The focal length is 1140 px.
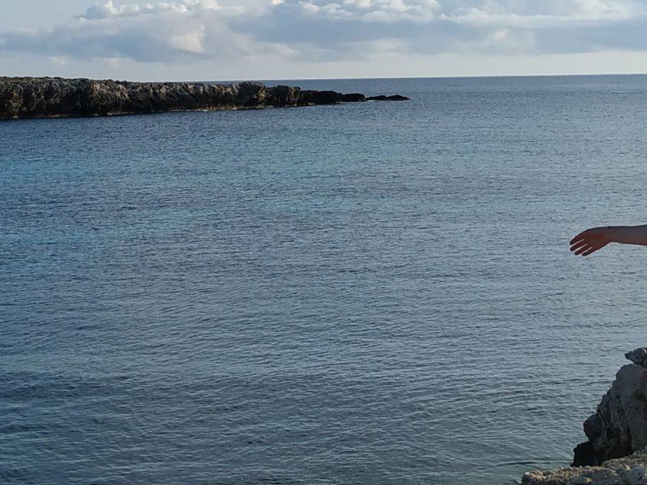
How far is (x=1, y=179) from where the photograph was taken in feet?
192

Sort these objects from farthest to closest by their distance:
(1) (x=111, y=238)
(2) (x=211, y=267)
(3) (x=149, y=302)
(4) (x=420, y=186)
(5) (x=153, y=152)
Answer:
(5) (x=153, y=152) → (4) (x=420, y=186) → (1) (x=111, y=238) → (2) (x=211, y=267) → (3) (x=149, y=302)

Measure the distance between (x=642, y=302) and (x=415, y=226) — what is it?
14.0m

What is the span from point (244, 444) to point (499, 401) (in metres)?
4.41

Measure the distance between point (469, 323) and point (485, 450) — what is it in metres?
7.82

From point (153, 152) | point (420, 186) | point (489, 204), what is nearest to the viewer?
point (489, 204)

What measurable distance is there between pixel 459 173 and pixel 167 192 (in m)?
16.4

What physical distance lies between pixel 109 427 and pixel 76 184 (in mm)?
40581

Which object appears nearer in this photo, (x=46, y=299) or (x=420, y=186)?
(x=46, y=299)

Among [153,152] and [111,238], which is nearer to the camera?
[111,238]

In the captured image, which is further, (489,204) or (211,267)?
(489,204)

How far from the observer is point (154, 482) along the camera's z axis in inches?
572

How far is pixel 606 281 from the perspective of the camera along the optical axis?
2812cm

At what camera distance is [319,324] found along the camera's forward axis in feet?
77.5

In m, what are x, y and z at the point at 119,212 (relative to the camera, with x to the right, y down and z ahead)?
(-8.01, -1.17, 44.14)

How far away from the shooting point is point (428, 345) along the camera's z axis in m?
21.8

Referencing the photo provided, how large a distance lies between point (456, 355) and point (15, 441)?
8392mm

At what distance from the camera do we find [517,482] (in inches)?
578

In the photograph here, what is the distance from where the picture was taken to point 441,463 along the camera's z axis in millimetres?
15350

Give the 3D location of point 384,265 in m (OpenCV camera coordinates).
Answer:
(1.58, 0.60, 31.02)

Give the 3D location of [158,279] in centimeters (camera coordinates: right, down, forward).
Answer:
(-428, 95, 2922)

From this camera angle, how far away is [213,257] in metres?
33.0

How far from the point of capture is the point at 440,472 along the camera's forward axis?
1502cm
